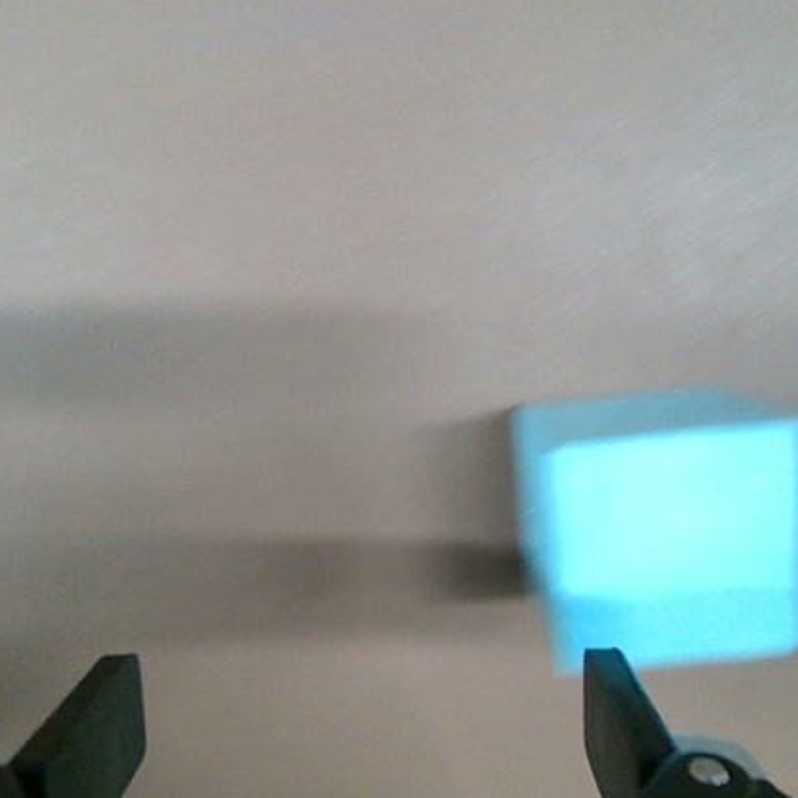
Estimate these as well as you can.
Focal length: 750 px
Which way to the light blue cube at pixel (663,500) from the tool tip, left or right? The light blue cube at pixel (663,500)? right.
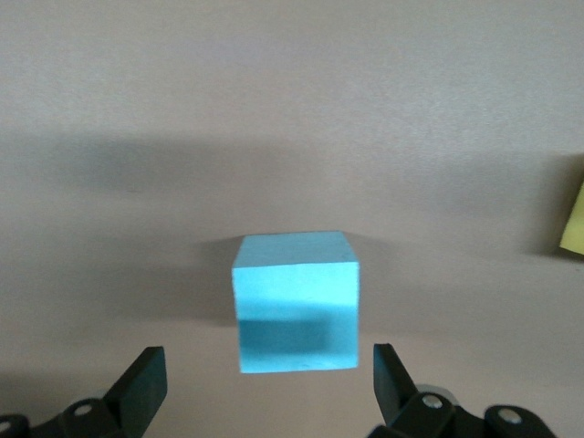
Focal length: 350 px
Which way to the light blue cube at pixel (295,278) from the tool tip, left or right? The light blue cube at pixel (295,278)? right.
